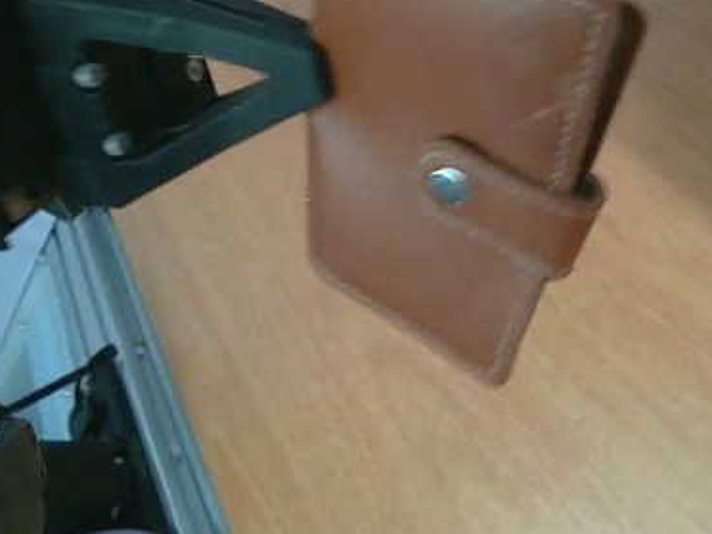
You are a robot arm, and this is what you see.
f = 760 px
The camera is separated from the wallet near (443,125) by 166 mm.
In this image, the depth of the spot at (198,517) is roughly 456 mm.
The spot at (123,192) appears at a camera distance of 215 mm.
From the lens, the spot at (600,29) is about 134 mm away.
In this image, the depth of the spot at (207,349) is roughly 481 mm.
Depth-wise, the spot at (200,90) exceeds the spot at (251,16) by 42 mm.
The camera's distance to the spot at (431,267) comes out to 186 mm.
The distance separating the wallet near (443,125) and the spot at (251,16) is roughly 61 mm.
